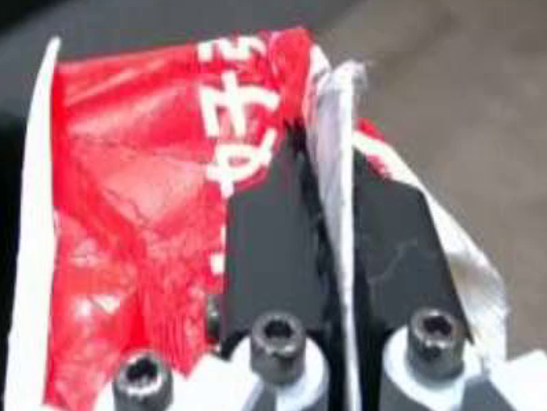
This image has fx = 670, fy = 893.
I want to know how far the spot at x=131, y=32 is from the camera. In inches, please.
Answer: 33.5 in.
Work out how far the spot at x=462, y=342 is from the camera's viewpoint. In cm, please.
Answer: 9.4 cm.
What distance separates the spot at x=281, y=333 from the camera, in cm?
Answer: 9.7 cm.
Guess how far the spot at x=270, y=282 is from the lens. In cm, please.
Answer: 10.5 cm.
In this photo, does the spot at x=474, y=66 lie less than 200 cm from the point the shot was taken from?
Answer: Yes.
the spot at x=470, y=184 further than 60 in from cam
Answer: No.
